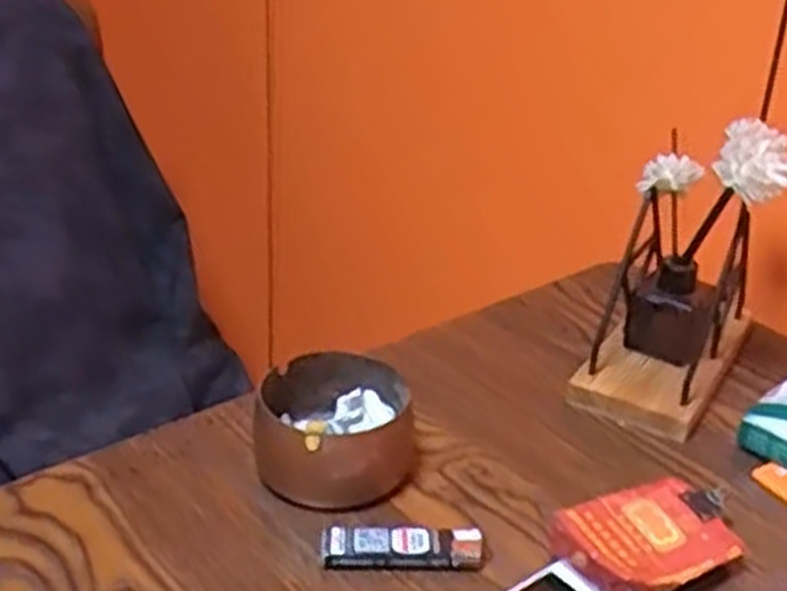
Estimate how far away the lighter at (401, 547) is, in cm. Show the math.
Edge pixels: (320, 546), (484, 548)
Real span ~ 8.3 cm
Span in pixels = sqrt((484 - 320)**2 + (548 - 546)**2) = 164 px
Focal length ~ 1050 px
Depth = focal length * real span / span in pixels = 1050 * 8.3 / 164 = 53.1 cm
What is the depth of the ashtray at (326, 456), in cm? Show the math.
Edge pixels: (252, 433), (415, 433)
Real span ~ 9.2 cm
Span in pixels = 415 - 252 = 163 px
Depth = focal length * real span / span in pixels = 1050 * 9.2 / 163 = 59.3 cm
